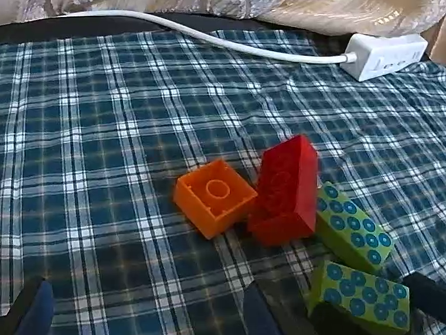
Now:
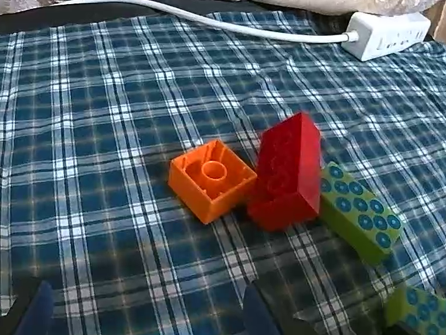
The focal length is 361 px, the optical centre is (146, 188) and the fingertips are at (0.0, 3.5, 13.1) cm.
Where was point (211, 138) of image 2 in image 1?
[214, 157]
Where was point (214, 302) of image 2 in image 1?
[216, 312]
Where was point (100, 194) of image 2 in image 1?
[108, 208]
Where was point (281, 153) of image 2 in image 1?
[280, 172]
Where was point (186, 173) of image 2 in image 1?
[191, 190]
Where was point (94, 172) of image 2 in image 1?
[102, 186]
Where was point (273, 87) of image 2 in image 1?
[273, 106]
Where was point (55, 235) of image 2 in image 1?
[66, 246]
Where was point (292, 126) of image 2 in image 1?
[291, 146]
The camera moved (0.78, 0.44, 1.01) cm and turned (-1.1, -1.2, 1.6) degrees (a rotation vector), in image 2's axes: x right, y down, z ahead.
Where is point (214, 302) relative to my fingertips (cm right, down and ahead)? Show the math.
In image 1: (216, 312)
Lens distortion: small
Without the rotation = (216, 312) rotated by (1.1, 1.2, -1.6) degrees = (227, 303)
Parallax in x = 227 - 214 = 13 px
Pixels from centre = 227 - 146 = 81 px
Depth = (focal length * move right - pixels from centre * move ahead) / parallax = (361 * 0.78 - 81 * 1.01) / 13 = (281.58 - 81.81) / 13 = 199.77 / 13 = 15.4 cm
Right of the camera ~ 3.1 cm
Down from the camera ~ 5.1 cm
From the fingertips = (right, down, depth) - fingertips = (3.1, 5.1, 15.4) - (0.0, 3.5, 13.1) = (3.1, 1.6, 2.3) cm
Between the fingers? no
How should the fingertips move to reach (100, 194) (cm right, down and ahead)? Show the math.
In image 1: (108, 208)
Lens distortion: small
Without the rotation = (108, 208) rotated by (1.1, 1.2, -1.6) degrees = (116, 202)
Parallax in x = 116 - 100 = 16 px
Pixels from centre = 116 - 146 = -30 px
Depth = (focal length * move right - pixels from centre * move ahead) / parallax = (361 * 0.78 - (-30) * 1.01) / 16 = (281.58 - (-30.3)) / 16 = 311.88 / 16 = 19.5 cm
Right of the camera = (x - centre x) * depth / focal length = (100 - 146) * 19.5 / 361 = -2.5 cm
Down from the camera = (y - centre y) * depth / focal length = (194 - 188) * 19.5 / 361 = 0.3 cm
From the fingertips = (right, down, depth) - fingertips = (-2.5, 0.3, 19.5) - (0.0, 3.5, 13.1) = (-2.5, -3.2, 6.4) cm
Between the fingers? no
